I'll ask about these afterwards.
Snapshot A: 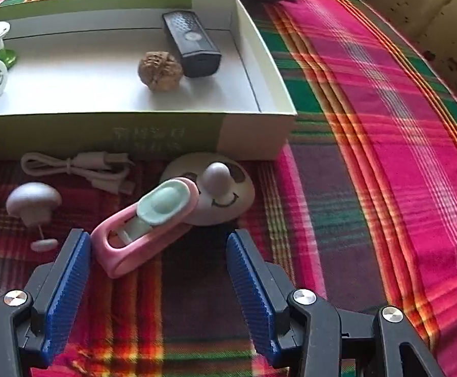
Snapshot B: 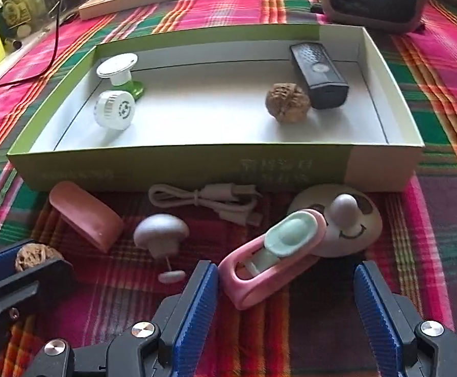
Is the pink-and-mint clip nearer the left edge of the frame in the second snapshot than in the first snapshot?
No.

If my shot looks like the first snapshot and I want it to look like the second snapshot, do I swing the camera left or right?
Left.

